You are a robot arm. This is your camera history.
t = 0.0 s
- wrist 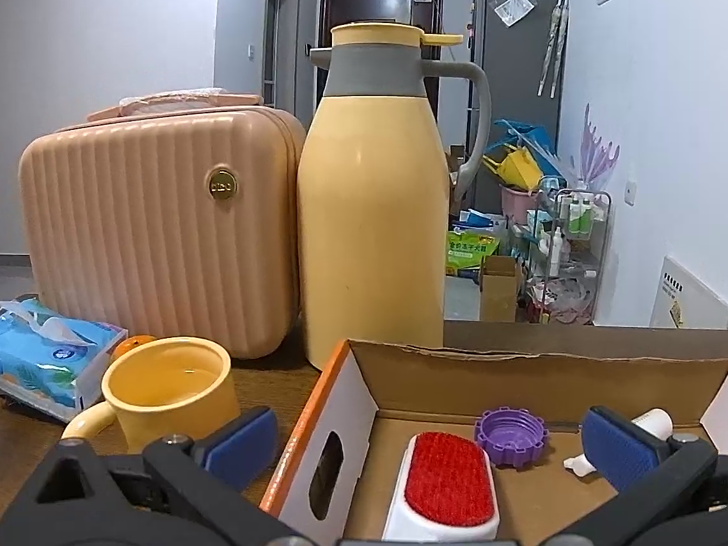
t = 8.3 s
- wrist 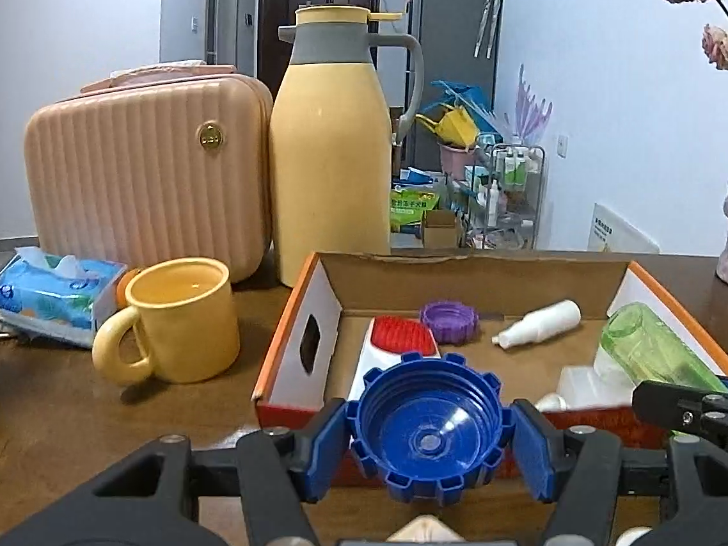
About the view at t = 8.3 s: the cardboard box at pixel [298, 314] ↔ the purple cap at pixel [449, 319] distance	0.147 m.
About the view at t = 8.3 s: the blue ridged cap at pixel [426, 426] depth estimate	0.152 m.
